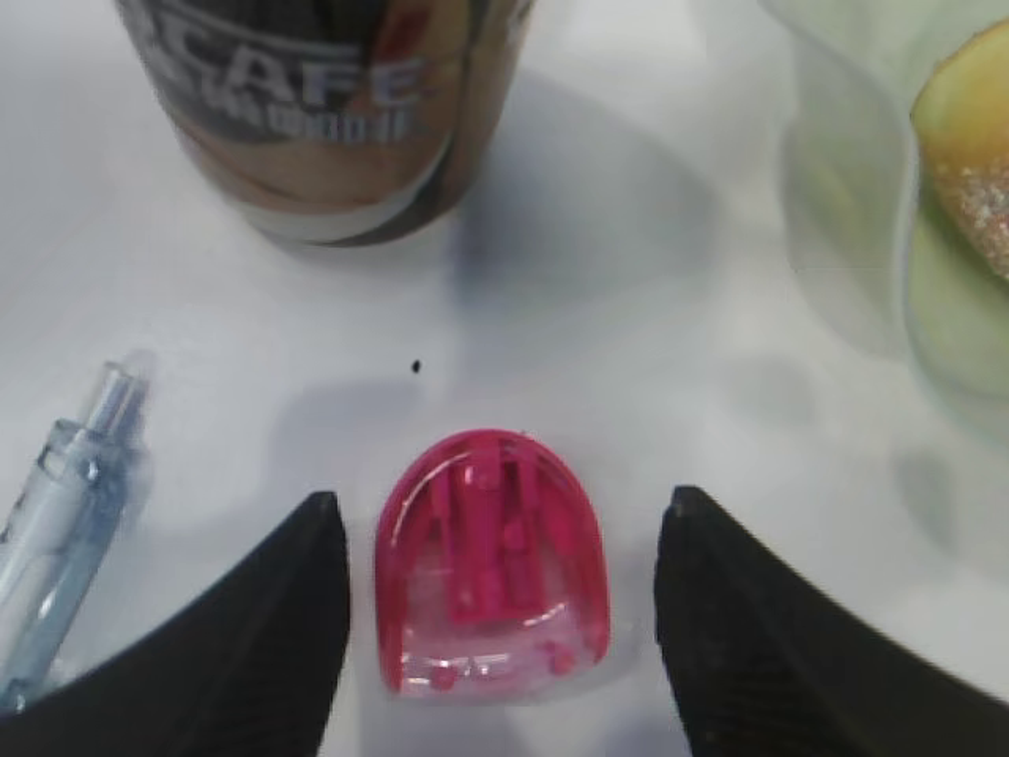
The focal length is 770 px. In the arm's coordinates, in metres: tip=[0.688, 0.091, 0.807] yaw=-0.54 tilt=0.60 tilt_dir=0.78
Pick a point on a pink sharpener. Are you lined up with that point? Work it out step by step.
Pink sharpener: pixel (491, 565)
Where the gripper would land if it went straight down: (493, 509)
Offset right in the picture ~ -0.001 m
Offset up in the picture ~ -0.009 m
Picture right, in the arm's axes = (cos(yaw), sin(yaw)) = (cos(-0.54), sin(-0.54)) = (0.858, -0.514)
Picture up, in the arm's axes = (-sin(yaw), cos(yaw)) = (0.514, 0.858)
Move = offset right * picture right + offset up * picture up = -0.001 * (0.858, -0.514) + (-0.009) * (0.514, 0.858) = (-0.005, -0.007) m
Goal = tip + move = (0.688, 0.091) + (-0.005, -0.007) = (0.683, 0.084) m
Distance to move = sqrt((-0.005)**2 + (-0.007)**2) = 0.009 m
Lined up (within 0.02 m)? 0.009 < 0.02, so yes
